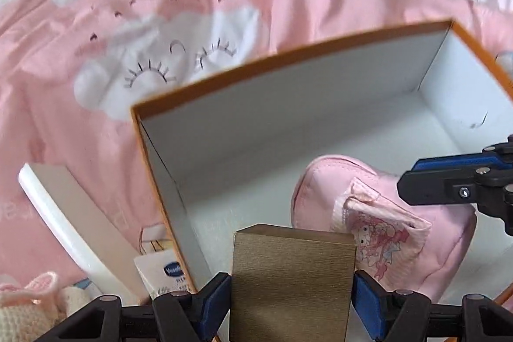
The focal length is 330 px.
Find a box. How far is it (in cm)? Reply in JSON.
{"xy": [230, 142], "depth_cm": 28.1}
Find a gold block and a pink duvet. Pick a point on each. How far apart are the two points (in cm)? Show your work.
Gold block: pixel (290, 277), depth ≈ 14.1 cm
Pink duvet: pixel (133, 4), depth ≈ 33.2 cm
Offset in the image plane ≈ 35.8 cm
Depth offset = 33.2 - 14.1 = 19.1 cm
Straight-line distance = √(offset in the image plane² + depth offset²) = √(35.8² + 19.1²) = 40.6 cm
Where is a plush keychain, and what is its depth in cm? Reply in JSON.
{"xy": [23, 318], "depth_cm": 13.5}
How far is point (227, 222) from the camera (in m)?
0.28
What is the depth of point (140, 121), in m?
0.20
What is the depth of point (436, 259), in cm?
16.4
